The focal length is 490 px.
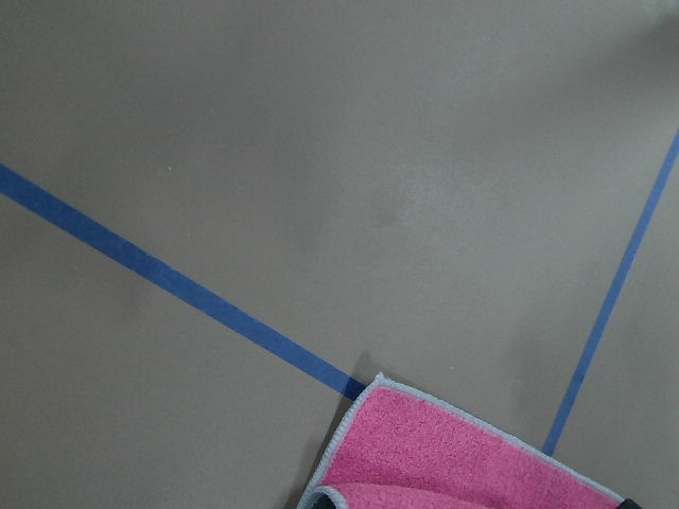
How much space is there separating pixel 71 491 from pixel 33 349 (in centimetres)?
6.3

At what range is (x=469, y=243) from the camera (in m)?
0.290

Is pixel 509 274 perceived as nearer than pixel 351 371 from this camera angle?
No

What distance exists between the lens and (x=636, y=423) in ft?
1.139

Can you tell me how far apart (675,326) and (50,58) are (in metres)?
0.425

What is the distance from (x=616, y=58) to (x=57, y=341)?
380 mm

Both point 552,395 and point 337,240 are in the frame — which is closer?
point 337,240

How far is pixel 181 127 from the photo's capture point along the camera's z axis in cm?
22.6

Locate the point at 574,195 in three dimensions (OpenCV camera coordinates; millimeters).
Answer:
(155, -40, 324)

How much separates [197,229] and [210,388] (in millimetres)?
75

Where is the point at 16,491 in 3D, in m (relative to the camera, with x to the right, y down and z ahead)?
(-0.133, 0.097, 0.201)

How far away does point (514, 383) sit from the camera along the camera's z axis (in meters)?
0.304

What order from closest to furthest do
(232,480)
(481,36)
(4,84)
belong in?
(4,84)
(232,480)
(481,36)

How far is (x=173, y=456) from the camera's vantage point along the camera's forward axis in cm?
22.5

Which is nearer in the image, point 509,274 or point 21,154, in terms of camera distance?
point 21,154

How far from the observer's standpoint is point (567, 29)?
321 millimetres

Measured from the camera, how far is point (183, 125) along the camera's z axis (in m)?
0.226

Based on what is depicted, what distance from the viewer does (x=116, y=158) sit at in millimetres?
215

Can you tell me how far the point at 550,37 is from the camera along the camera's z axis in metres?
0.315

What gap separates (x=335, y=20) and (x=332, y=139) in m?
0.062

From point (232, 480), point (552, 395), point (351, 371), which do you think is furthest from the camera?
point (552, 395)

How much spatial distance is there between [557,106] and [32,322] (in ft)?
1.040

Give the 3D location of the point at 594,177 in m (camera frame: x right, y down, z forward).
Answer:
(0.172, -0.053, 0.331)
